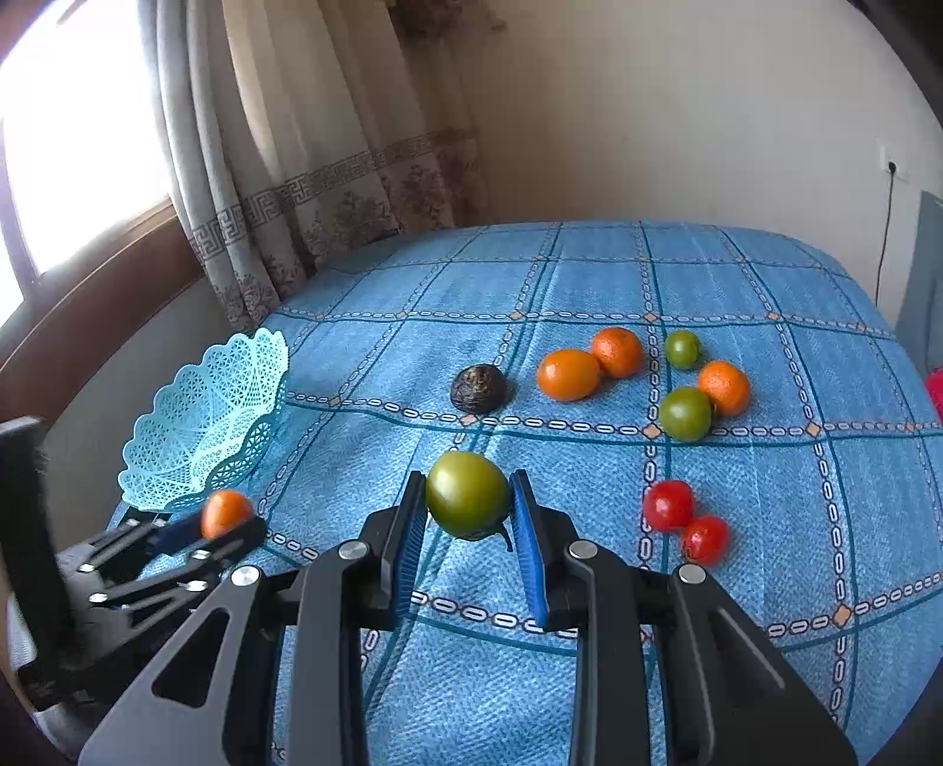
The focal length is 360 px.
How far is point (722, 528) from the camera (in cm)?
13.3
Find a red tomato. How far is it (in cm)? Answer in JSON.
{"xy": [669, 501], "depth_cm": 15.3}
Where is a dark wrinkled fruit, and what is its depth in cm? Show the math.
Location: (479, 389)
Edge pixels: (451, 389), (506, 389)
Apparent size = 506 - 451 = 55 px
True size ≈ 3.9 cm
Depth = focal length * true size / apparent size = 360 * 3.9 / 55 = 25.5 cm
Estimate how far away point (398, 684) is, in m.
0.13
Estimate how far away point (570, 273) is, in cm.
36.9
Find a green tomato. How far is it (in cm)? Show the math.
Location: (466, 490)
Edge pixels: (431, 469), (502, 521)
Apparent size = sqrt((502 - 431)^2 + (521 - 469)^2) = 88 px
True size ≈ 2.8 cm
Depth = focal length * true size / apparent size = 360 * 2.8 / 88 = 11.5 cm
